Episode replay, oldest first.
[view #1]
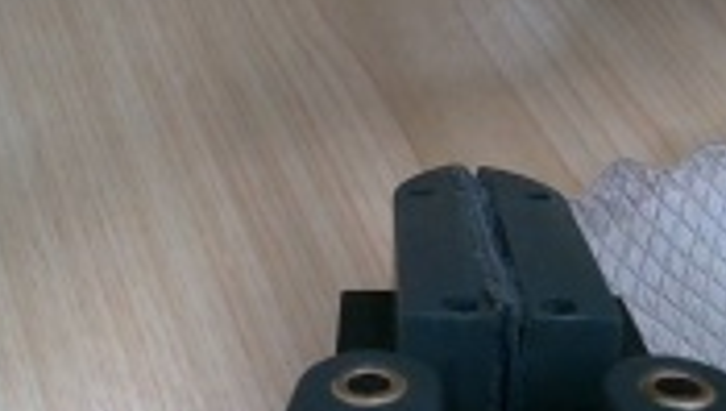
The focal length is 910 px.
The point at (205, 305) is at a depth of 12.8 centimeters.
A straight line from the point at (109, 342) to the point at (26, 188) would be 2.9 centimeters long.
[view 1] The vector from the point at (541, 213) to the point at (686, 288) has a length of 4.6 centimeters.
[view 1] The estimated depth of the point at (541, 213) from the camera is 9.5 centimeters.
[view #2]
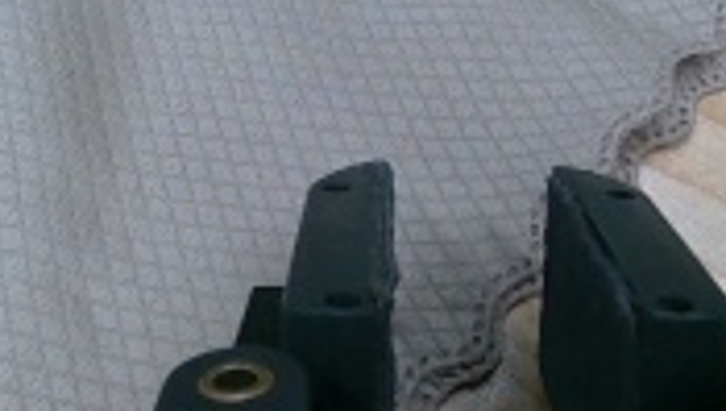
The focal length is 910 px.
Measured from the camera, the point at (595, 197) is 8.7 centimeters away.
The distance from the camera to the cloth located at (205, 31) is 13.5 centimeters.
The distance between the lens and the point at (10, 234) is 12.1 centimeters.
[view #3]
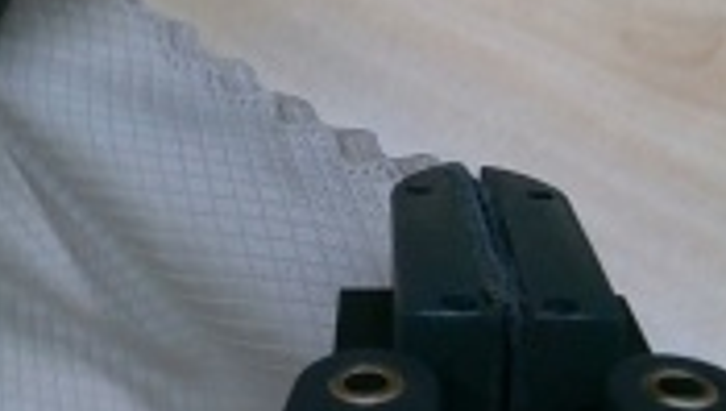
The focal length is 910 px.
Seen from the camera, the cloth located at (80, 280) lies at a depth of 16.1 centimeters.
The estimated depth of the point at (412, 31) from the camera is 20.3 centimeters.
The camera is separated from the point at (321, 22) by 20.6 centimeters.
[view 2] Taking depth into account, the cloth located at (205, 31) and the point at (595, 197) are 7.1 centimeters apart.
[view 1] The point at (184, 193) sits 13.6 centimeters from the camera.
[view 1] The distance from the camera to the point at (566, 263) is 8.5 centimeters.
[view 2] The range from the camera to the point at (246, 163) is 12.4 centimeters.
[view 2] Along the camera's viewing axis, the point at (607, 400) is 7.5 centimeters out.
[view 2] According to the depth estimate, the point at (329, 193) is 9.2 centimeters from the camera.
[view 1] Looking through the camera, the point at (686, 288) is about 12.9 centimeters away.
